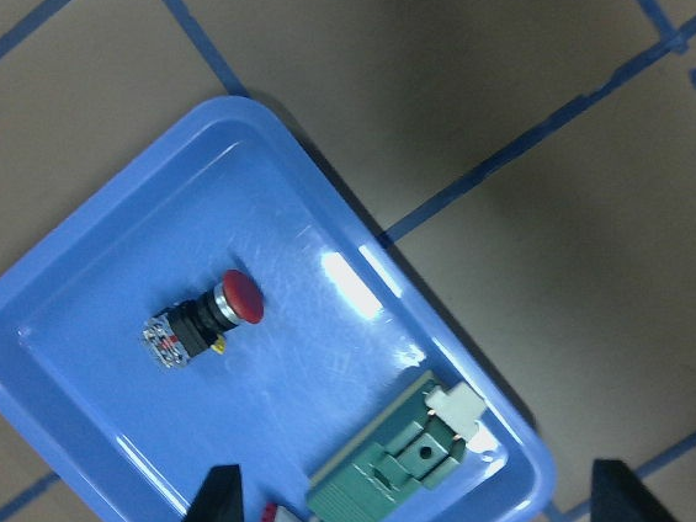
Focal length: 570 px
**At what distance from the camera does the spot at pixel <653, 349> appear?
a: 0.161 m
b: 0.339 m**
b

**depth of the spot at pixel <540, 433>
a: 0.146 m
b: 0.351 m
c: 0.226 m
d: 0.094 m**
b

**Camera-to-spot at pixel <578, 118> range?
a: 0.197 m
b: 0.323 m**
b

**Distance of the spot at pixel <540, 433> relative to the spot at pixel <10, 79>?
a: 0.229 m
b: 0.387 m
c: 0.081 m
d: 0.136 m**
b

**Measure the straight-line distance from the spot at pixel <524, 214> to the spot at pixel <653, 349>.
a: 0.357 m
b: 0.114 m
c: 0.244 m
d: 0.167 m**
b

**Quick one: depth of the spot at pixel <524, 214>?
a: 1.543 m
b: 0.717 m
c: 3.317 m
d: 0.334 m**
d

